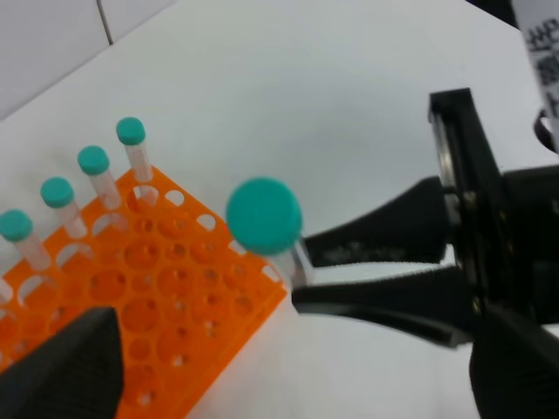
Measured left/right from the fingertips, the test tube rack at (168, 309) sits 3.3 inches to the left.
From the lens, the test tube rack is about 14.7 inches away.
